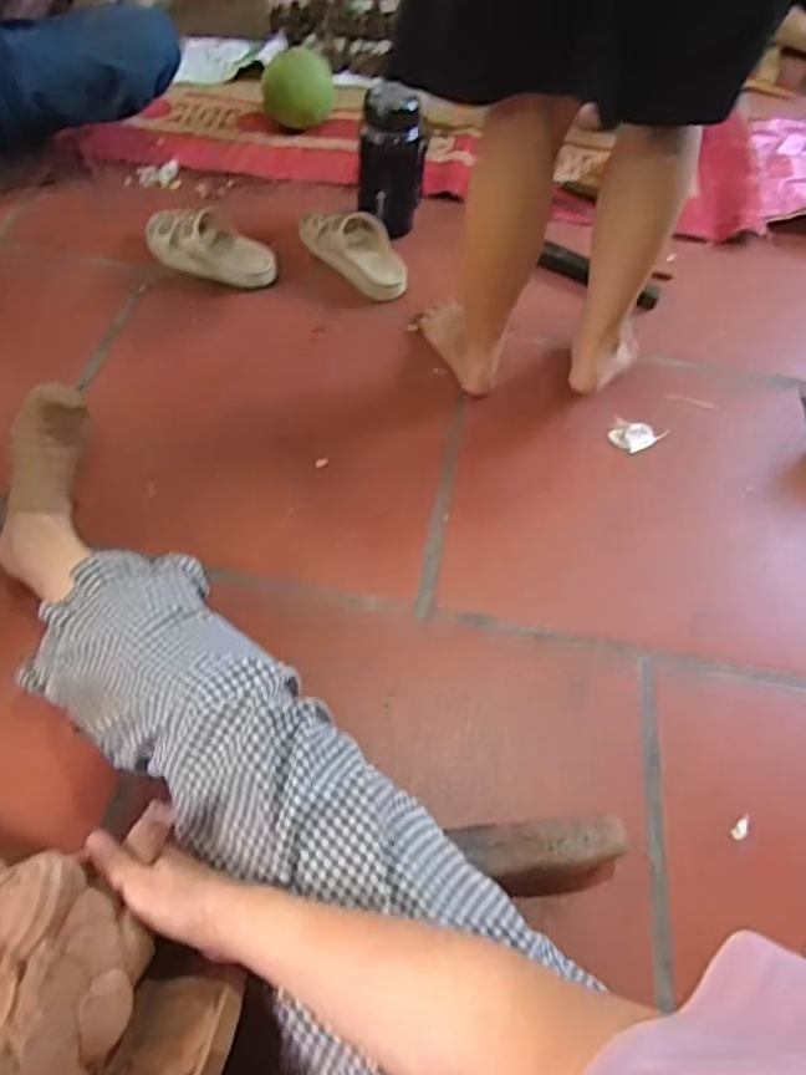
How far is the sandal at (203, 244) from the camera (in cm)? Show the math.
Edges: (144, 228), (278, 267)
Physical span ~ 22.2 cm
Span in pixels = sqrt((278 - 144)**2 + (267 - 228)**2) = 140 px
Focal length ~ 720 px
Depth = focal length * physical span / span in pixels = 720 * 22.2 / 140 = 114.2 cm
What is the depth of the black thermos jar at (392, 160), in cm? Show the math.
Edges: (403, 88), (389, 237)
Physical span ~ 24.5 cm
Span in pixels = sqrt((403 - 389)**2 + (237 - 88)**2) = 150 px
Depth = focal length * physical span / span in pixels = 720 * 24.5 / 150 = 117.6 cm
